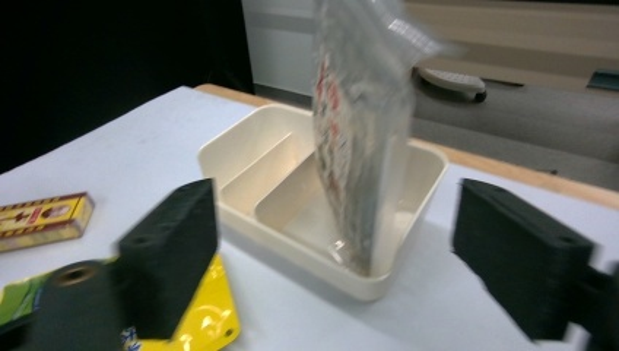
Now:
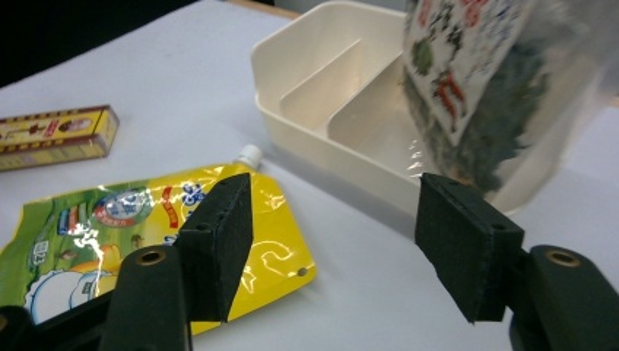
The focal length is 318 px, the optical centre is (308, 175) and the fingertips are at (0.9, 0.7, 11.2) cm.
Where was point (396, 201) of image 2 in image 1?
[314, 270]
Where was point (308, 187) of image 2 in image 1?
[246, 258]
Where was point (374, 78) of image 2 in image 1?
[300, 164]
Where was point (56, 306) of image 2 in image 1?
out of view
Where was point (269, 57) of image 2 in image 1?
[214, 155]
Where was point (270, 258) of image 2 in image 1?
[206, 322]
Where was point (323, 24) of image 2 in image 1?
[261, 123]
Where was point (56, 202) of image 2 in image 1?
[32, 282]
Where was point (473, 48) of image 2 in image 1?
[337, 162]
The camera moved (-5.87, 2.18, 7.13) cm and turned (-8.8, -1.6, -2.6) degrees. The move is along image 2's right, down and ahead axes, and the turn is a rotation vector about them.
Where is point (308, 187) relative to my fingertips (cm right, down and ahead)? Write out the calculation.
Same point in image 1: (246, 258)
Lens distortion: small
Corrected for the turn = (246, 258) rotated by (8.8, 1.6, 2.6) degrees = (254, 205)
Disparity in x = 254 - 308 = -54 px
Pixels from centre = 254 - 308 = -54 px
Depth = (focal length * move right - pixels from centre * move ahead) / disparity = (318 * (-5.87) - (-54) * 7.13) / (-54) = (-1866.66 - (-385.02)) / (-54) = -1481.64 / (-54) = 27.4 cm
Right of the camera = (x - centre x) * depth / focal length = (308 - 308) * 27.4 / 318 = 0.0 cm
Down from the camera = (y - centre y) * depth / focal length = (187 - 175) * 27.4 / 318 = 1.0 cm
Offset = (right, down, depth) - fingertips = (0.0, 1.0, 27.4) - (0.9, 0.7, 11.2) = (-0.9, 0.3, 16.2) cm
Between the fingers? no
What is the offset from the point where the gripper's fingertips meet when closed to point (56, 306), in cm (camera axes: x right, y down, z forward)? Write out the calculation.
Same point in image 1: out of view, so can't triangulate
Estimated depth: about 19.7 cm
Right of the camera: about -15.8 cm
Down from the camera: about 8.2 cm
Offset = (right, down, depth) - fingertips = (-15.8, 8.2, 19.7) - (0.9, 0.7, 11.2) = (-16.7, 7.5, 8.5) cm
Between the fingers? no
